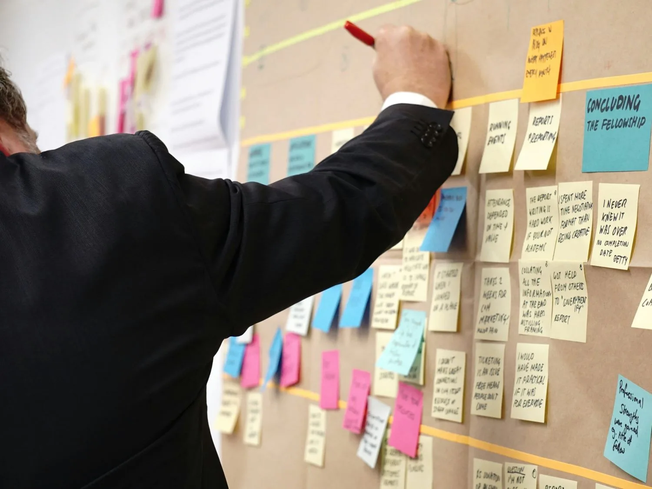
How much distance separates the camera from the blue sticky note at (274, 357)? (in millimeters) 1215
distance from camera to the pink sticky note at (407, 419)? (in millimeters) 1031
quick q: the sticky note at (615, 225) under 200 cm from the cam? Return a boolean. True
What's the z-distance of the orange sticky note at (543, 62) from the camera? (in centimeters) 92.6
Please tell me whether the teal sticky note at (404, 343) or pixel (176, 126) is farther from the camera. pixel (176, 126)
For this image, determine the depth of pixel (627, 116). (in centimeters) 86.8
